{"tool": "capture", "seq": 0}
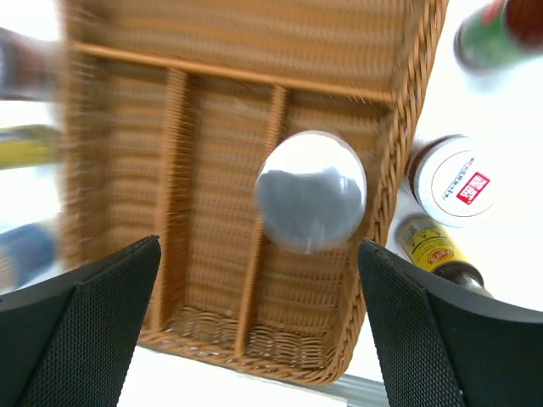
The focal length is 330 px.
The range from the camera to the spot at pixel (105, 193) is 35.3 cm.
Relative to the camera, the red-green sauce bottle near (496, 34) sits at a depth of 21.2 cm.
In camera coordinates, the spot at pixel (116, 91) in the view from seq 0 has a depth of 32.7 cm.
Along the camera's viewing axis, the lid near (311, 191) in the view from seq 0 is 17.0 cm out.
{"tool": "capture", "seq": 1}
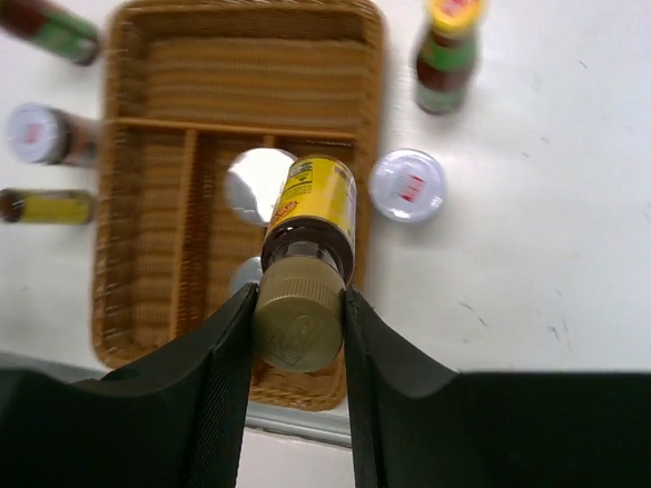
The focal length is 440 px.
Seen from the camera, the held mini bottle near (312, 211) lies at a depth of 16.6 cm.
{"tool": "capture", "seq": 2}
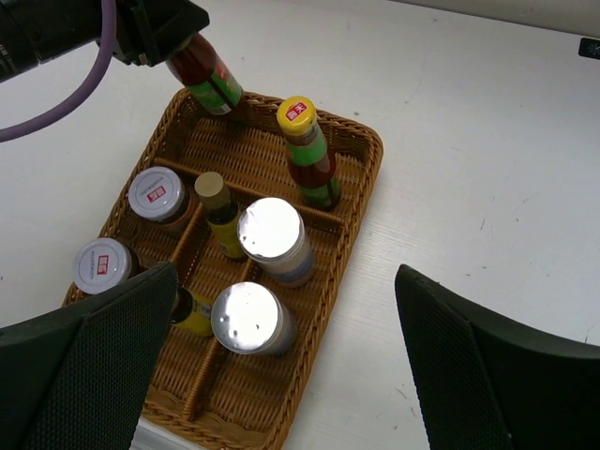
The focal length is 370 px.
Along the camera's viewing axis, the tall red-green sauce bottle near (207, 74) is 39.9 cm out.
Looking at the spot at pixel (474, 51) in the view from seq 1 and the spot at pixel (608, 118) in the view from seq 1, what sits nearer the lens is the spot at pixel (474, 51) in the view from seq 1.
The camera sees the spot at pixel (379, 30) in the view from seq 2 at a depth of 56.9 cm.
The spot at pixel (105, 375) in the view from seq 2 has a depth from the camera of 9.6 cm.
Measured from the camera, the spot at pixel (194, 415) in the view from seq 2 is 39.2 cm away.
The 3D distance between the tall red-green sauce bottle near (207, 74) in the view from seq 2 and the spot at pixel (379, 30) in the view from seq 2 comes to 31.5 cm.
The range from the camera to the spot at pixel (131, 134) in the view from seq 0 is 33.8 cm.
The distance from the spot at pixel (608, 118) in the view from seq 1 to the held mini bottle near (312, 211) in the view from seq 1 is 38.2 cm.
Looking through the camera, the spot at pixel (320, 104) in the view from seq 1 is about 46.2 cm away.
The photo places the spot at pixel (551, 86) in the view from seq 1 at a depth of 42.0 cm.
